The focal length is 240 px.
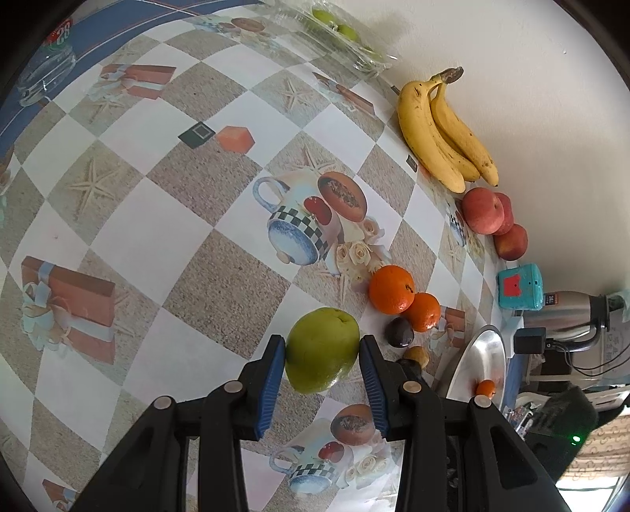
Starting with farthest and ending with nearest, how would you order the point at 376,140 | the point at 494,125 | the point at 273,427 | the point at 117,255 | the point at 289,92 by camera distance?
1. the point at 494,125
2. the point at 376,140
3. the point at 289,92
4. the point at 273,427
5. the point at 117,255

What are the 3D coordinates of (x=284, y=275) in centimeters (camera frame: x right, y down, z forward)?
(-2.4, -0.1, 16.7)

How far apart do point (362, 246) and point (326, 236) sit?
36 millimetres

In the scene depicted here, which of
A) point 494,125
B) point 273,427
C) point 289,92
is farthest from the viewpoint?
point 494,125

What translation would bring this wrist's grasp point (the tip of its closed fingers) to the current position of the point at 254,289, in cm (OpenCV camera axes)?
(-4.2, -2.7, 2.5)

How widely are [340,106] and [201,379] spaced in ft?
0.930

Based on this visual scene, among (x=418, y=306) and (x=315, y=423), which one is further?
(x=418, y=306)

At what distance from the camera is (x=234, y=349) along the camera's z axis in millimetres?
143

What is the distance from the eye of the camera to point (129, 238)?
0.116 m

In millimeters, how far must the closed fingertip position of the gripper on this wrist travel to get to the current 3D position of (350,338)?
21

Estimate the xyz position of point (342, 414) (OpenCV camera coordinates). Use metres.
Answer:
(0.019, 0.111, 0.174)

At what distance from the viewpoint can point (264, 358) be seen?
0.096 metres

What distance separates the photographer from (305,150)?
0.620 ft

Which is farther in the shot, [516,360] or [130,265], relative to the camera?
[516,360]

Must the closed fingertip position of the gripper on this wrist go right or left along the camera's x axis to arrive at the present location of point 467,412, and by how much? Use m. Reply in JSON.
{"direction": "right", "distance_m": 0.053}

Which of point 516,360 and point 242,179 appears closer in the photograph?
point 242,179

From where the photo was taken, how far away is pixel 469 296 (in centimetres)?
29.4

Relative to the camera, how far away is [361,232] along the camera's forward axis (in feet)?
0.680

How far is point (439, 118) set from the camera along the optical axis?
256 millimetres

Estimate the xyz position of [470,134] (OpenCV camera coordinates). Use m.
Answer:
(0.222, -0.210, 0.257)

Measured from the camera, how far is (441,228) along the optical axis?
27.1cm

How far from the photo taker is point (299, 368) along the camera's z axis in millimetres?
113

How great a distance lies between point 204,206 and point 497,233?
45.9 cm

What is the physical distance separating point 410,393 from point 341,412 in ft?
0.407

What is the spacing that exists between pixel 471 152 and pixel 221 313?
1.257 ft

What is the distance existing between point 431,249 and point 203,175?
9.43 inches

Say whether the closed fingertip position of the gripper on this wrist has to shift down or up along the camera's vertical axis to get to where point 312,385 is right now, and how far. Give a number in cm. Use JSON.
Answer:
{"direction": "down", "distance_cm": 2.1}
